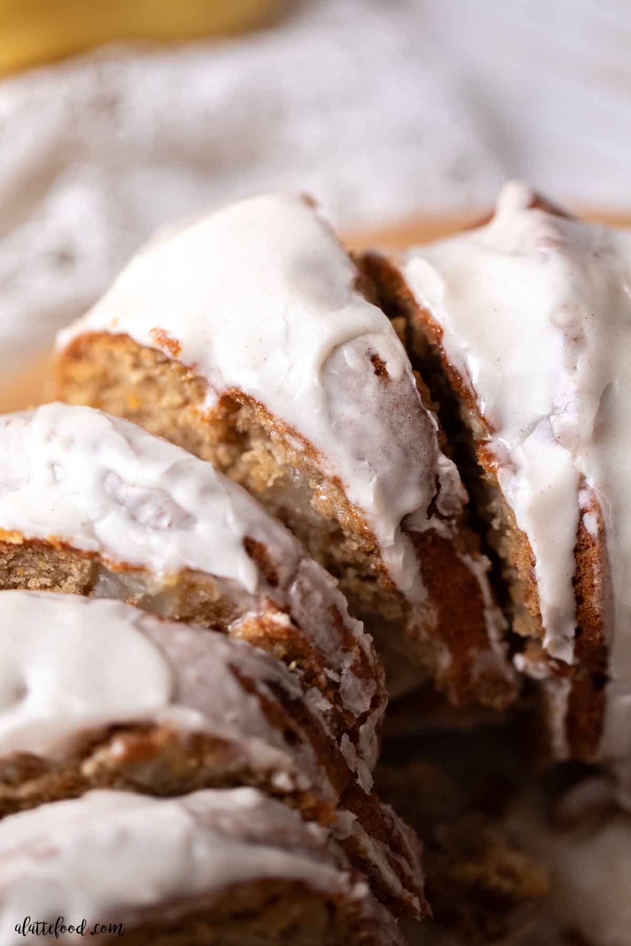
Please report the distance between the lens and the cake near x=305, y=422. [millimeters] A rough figure will do. Number only. 201
